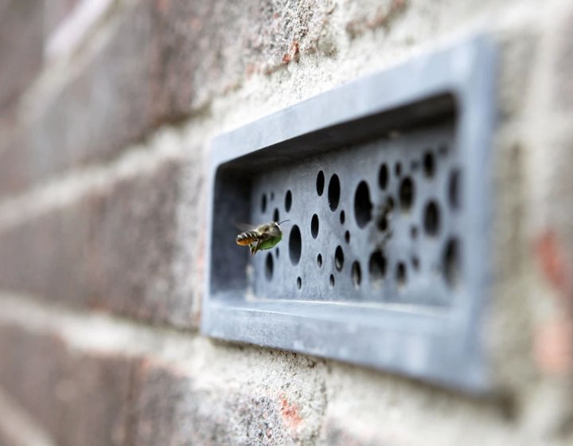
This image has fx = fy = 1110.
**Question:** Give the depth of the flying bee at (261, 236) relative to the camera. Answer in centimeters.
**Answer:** Approx. 31 cm.

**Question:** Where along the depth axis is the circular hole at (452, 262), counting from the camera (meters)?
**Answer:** Approx. 0.23 m.

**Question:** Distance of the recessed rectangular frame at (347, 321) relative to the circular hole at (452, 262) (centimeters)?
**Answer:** Approx. 3 cm.

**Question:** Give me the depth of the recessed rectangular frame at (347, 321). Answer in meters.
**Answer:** Approx. 0.25 m.

